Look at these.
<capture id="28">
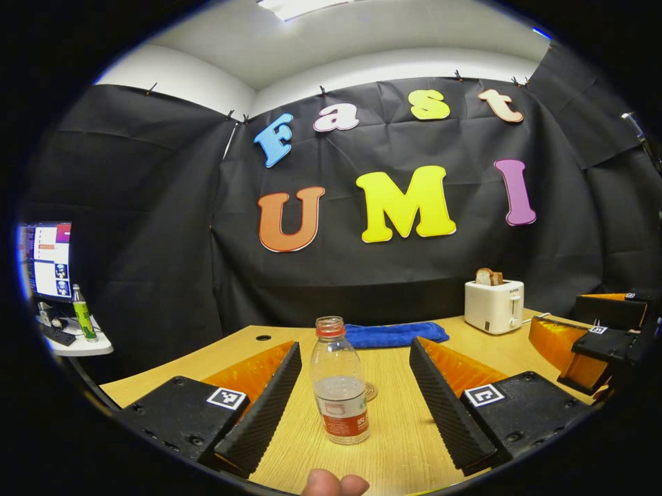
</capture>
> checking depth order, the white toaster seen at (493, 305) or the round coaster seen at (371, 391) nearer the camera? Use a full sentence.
Of the white toaster seen at (493, 305) and the round coaster seen at (371, 391), the one in front from the camera's view is the round coaster.
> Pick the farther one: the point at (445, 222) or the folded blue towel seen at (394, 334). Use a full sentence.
For the point at (445, 222) versus the folded blue towel seen at (394, 334), the deeper object is the point at (445, 222).
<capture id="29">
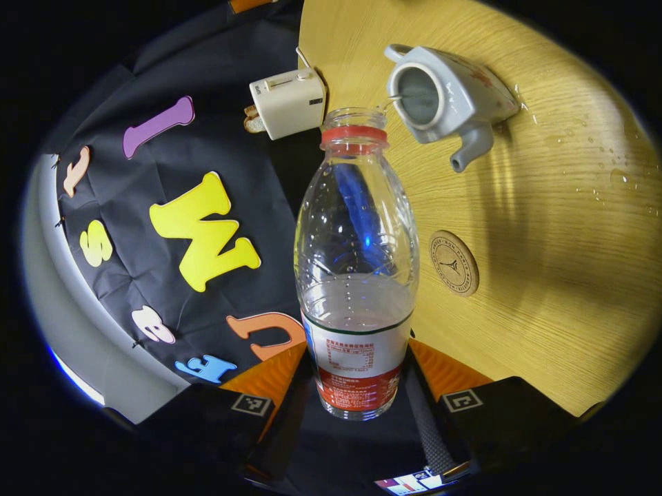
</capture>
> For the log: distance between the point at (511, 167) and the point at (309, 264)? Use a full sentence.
A straight line from the point at (511, 167) to the point at (309, 264) would be 15.4 cm long.
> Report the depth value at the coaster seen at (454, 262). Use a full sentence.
The z-distance from the camera to the coaster seen at (454, 262) is 23.8 cm.
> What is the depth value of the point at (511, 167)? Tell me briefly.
The camera depth at the point at (511, 167) is 10.6 cm.
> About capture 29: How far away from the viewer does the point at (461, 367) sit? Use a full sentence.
The distance between the lens and the point at (461, 367) is 8.6 cm.
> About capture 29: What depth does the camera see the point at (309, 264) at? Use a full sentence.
The point at (309, 264) lies at roughly 9.8 cm from the camera.
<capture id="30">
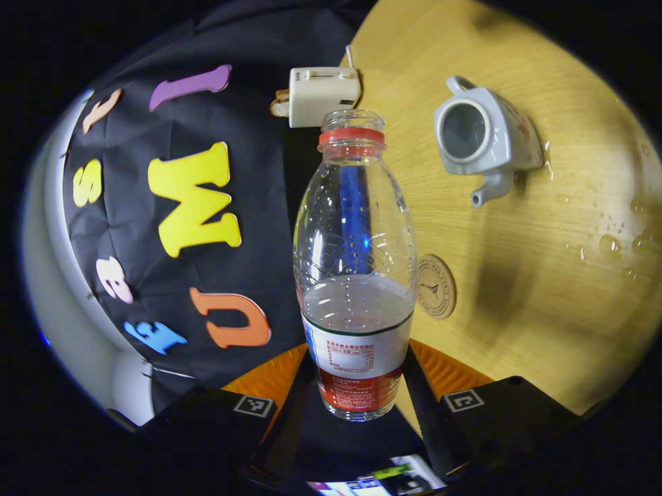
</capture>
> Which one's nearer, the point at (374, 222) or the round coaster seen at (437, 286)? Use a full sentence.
Looking at the point at (374, 222) and the round coaster seen at (437, 286), what sits nearer the lens is the point at (374, 222).
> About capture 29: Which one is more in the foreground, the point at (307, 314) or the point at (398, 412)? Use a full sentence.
Comparing the point at (307, 314) and the point at (398, 412), the smaller distance from the camera belongs to the point at (307, 314).
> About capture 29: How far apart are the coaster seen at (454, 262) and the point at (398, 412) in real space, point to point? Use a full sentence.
distance from the coaster seen at (454, 262) to the point at (398, 412) is roughly 76.5 cm
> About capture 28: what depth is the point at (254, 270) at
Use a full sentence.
In camera coordinates, the point at (254, 270) has a depth of 84.2 cm.
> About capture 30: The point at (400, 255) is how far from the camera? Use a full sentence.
Measured from the camera, the point at (400, 255) is 9.2 cm away.
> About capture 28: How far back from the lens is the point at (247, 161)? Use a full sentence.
From the lens, the point at (247, 161) is about 98.6 cm away.
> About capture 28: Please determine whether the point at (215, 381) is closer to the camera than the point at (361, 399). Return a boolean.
true
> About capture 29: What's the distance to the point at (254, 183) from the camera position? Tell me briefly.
The point at (254, 183) sits 63.4 cm from the camera.
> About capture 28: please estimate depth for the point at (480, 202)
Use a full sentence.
Relative to the camera, the point at (480, 202) sits at a depth of 67.7 cm.
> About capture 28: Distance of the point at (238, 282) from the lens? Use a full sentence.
The point at (238, 282) appears at a camera distance of 86.9 cm.
